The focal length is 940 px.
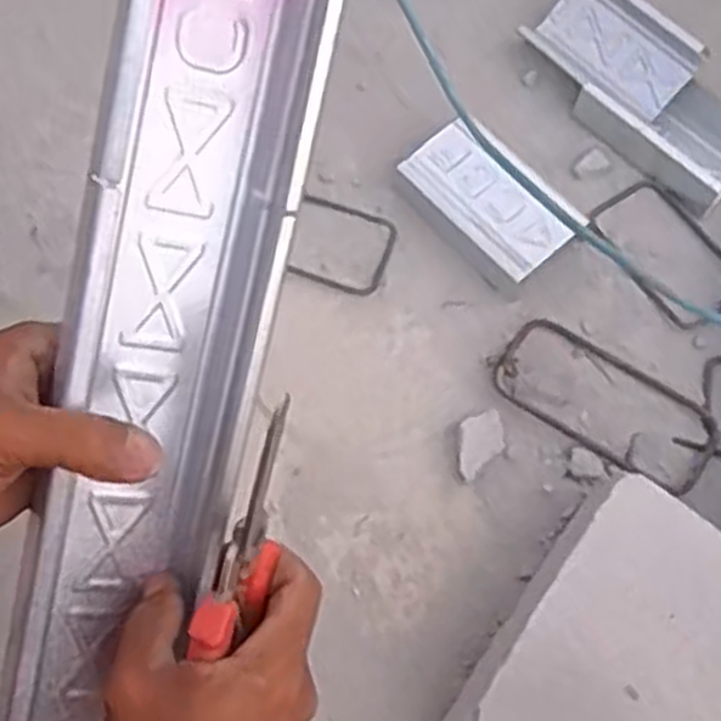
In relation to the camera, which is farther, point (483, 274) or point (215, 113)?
point (483, 274)

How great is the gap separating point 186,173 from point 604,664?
0.36 m

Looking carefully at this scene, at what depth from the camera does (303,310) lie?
2.200 feet

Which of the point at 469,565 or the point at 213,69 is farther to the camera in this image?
the point at 469,565

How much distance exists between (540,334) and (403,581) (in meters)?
0.20

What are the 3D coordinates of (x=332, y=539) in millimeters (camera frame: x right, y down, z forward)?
(-19, 116, 615)

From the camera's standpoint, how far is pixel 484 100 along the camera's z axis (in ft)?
2.46

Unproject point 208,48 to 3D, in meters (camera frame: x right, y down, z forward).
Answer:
(-0.058, -0.118, 0.354)

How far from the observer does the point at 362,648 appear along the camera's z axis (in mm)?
591

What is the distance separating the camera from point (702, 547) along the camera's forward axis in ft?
1.84

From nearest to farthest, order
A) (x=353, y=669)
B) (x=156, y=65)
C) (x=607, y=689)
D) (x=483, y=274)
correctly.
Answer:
(x=156, y=65), (x=607, y=689), (x=353, y=669), (x=483, y=274)

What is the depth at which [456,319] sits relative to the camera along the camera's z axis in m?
0.68

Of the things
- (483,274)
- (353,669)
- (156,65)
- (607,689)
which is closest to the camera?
(156,65)

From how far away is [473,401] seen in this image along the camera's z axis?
2.149ft

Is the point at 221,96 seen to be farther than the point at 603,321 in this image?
No

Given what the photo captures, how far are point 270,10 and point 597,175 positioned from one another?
436 millimetres

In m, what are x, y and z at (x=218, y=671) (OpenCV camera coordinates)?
(-0.055, 0.120, 0.365)

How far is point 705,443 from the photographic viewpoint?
0.66 m

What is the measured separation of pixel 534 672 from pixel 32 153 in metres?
0.53

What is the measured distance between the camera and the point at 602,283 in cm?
70.0

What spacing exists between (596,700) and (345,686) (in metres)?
0.15

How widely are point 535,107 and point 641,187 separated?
10.4cm

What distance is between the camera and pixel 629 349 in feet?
2.23
